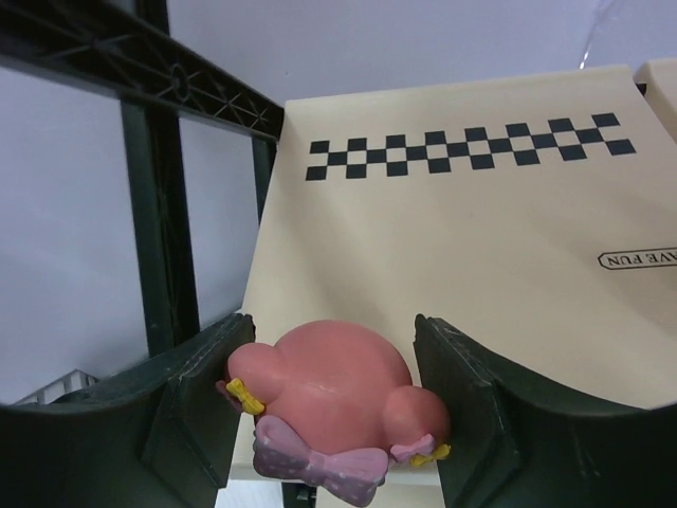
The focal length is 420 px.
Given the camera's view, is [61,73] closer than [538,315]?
Yes

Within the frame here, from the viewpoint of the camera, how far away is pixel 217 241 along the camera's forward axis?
1.452ft

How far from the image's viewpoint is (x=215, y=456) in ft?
0.341

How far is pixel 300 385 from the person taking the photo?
0.101m

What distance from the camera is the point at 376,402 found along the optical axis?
0.101 m

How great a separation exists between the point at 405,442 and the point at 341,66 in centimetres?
34.6

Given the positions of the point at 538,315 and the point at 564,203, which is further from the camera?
the point at 564,203

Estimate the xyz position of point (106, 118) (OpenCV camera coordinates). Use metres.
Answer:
(-0.170, -0.099, 0.305)

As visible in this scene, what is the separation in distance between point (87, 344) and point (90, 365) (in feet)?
0.120

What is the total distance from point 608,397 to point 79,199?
1.202 feet

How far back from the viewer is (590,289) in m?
0.180

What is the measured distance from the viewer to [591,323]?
170 mm

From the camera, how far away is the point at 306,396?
99 millimetres

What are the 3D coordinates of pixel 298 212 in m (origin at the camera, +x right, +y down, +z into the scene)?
(-0.021, -0.023, 0.238)

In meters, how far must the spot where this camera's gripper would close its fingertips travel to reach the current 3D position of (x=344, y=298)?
0.048

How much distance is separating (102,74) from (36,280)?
0.307 metres

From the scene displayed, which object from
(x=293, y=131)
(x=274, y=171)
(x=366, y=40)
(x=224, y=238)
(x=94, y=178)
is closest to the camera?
(x=274, y=171)

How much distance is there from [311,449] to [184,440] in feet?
0.095

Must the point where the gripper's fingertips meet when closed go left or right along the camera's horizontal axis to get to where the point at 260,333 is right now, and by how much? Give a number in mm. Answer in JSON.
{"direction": "left", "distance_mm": 32}

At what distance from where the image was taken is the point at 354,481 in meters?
0.092

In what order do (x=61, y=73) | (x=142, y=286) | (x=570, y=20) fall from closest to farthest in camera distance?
(x=61, y=73) < (x=142, y=286) < (x=570, y=20)

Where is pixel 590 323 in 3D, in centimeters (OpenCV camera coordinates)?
(10.5, 2.9, 17.0)

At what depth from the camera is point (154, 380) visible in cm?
8.1

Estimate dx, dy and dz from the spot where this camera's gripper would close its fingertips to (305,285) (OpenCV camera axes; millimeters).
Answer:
(-12, -3, 57)

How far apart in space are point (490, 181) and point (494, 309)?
0.270 feet

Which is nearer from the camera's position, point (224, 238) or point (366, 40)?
point (366, 40)

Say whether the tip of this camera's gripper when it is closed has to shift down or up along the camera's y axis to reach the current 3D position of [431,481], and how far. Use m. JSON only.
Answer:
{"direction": "down", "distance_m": 0.066}
